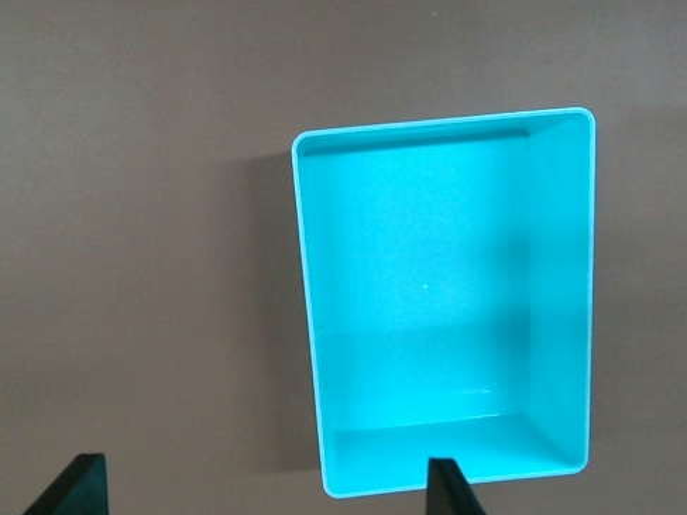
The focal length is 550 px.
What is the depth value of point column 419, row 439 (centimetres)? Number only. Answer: 55.4
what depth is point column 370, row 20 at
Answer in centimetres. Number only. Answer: 51.1
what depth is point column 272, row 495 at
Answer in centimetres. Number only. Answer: 58.1
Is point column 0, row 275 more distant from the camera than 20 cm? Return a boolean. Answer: true
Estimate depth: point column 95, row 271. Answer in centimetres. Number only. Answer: 52.4
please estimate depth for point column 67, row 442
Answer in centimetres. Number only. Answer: 55.0
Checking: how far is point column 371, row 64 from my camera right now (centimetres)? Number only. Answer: 51.8
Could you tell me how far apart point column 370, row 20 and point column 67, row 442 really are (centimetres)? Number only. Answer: 52.2
